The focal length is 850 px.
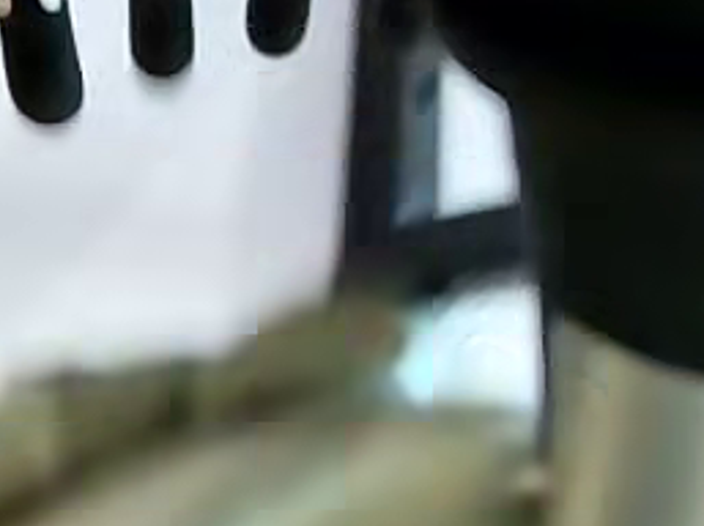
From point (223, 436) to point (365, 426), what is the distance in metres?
0.02

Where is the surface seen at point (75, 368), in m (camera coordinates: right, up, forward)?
(-0.057, -0.021, 0.173)

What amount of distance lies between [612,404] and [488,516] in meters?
0.05

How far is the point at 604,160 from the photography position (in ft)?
0.20

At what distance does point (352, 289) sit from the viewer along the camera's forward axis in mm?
233

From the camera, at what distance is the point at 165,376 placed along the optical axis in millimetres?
153

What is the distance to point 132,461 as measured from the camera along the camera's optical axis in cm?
13.1

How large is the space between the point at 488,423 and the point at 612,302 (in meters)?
0.07

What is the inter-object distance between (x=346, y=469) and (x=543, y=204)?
6.9 cm

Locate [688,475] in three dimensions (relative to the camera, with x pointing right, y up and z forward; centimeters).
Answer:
(2.9, -1.8, 8.1)

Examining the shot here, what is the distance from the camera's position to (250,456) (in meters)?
0.13

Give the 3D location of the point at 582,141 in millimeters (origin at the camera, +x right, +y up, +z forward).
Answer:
(16, 9, 62)

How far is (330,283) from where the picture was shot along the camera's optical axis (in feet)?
0.76

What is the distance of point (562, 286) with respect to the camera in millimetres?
73

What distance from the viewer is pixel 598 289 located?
7.1 cm

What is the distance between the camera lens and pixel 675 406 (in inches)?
3.01
